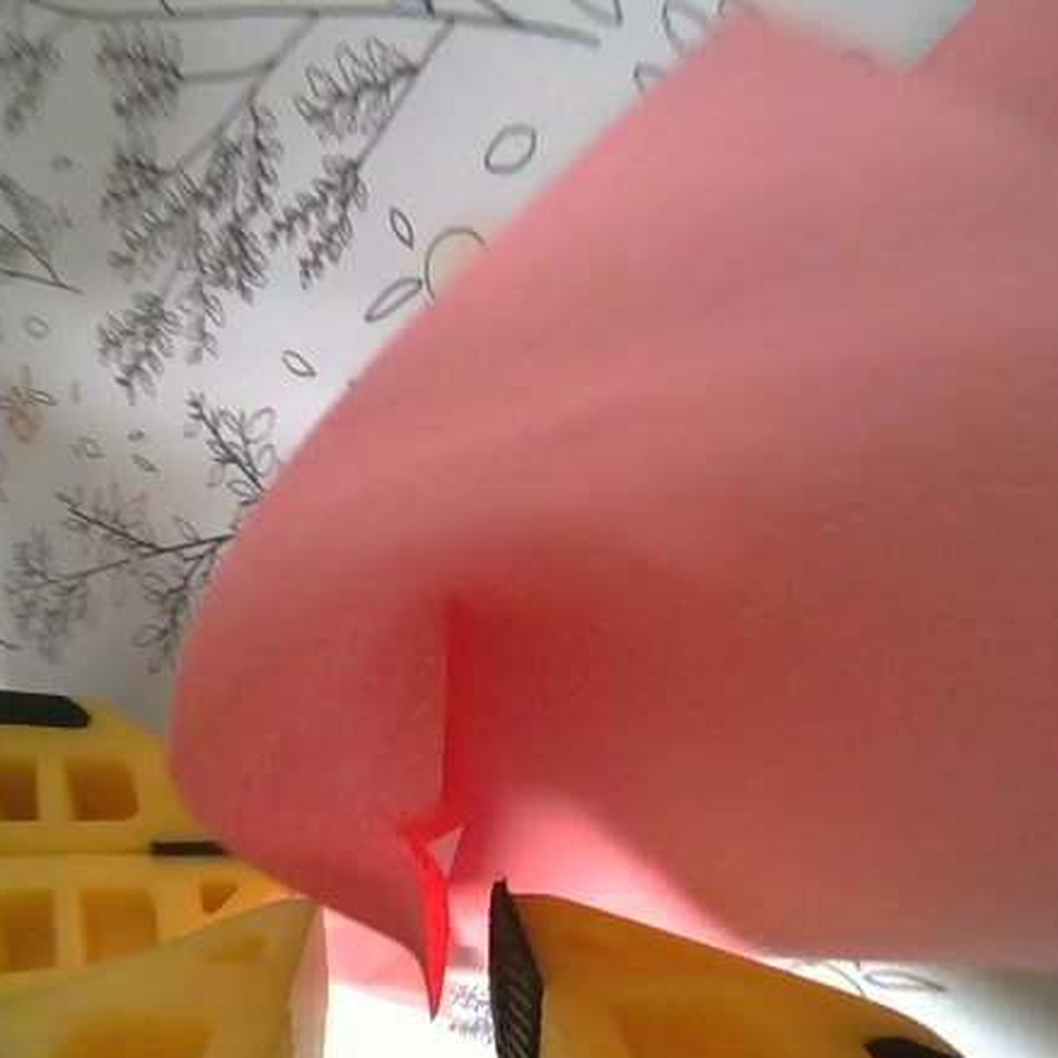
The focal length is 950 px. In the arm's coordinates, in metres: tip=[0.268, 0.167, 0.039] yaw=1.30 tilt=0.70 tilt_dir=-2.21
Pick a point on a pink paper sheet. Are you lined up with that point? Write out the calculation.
Pink paper sheet: pixel (721, 566)
Spot straight below the gripper: (549, 834)
Error right in the picture ≈ 0.020 m
Error up in the picture ≈ 0.035 m
Picture right, in the arm's axes = (cos(yaw), sin(yaw)) = (cos(1.30), sin(1.30)) = (0.267, 0.964)
Picture up, in the arm's axes = (-sin(yaw), cos(yaw)) = (-0.964, 0.267)
Move = error right * picture right + error up * picture up = 0.020 * (0.267, 0.964) + 0.035 * (-0.964, 0.267) = (-0.028, 0.029) m
Goal = tip + move = (0.268, 0.167) + (-0.028, 0.029) = (0.240, 0.196) m
Length of the move = sqrt((-0.028)^2 + 0.029^2) = 0.040 m
Lined up (within 0.02 m)? 0.040 >= 0.02, so no
